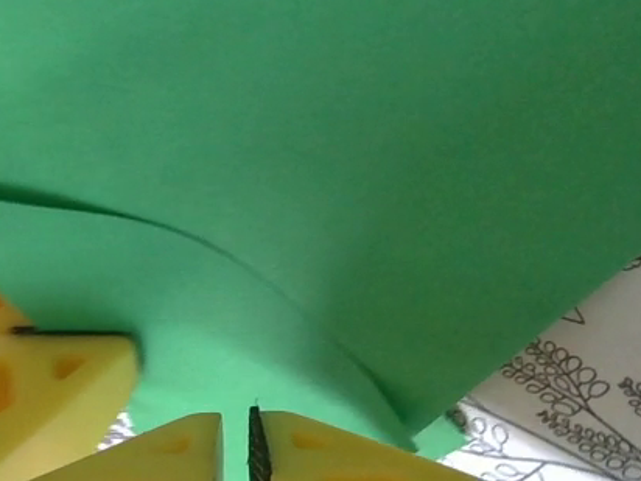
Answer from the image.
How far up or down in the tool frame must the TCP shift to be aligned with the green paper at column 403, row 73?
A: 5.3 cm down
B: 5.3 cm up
B
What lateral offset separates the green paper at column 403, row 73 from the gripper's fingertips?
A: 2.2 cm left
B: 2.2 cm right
B
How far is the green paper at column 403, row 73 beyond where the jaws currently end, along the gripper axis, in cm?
1.2 cm
